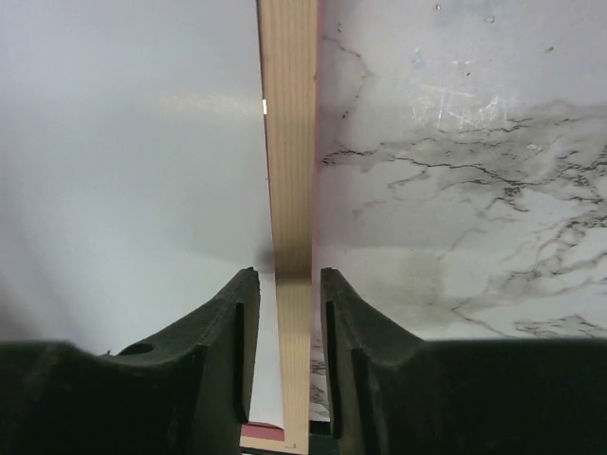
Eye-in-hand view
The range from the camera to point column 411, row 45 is twelve centimetres.
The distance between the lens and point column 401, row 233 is sixteen centimetres.
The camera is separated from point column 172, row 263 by eighteen centimetres.
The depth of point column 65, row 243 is eighteen centimetres.
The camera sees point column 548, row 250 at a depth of fifteen centimetres.
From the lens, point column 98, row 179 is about sixteen centimetres away.
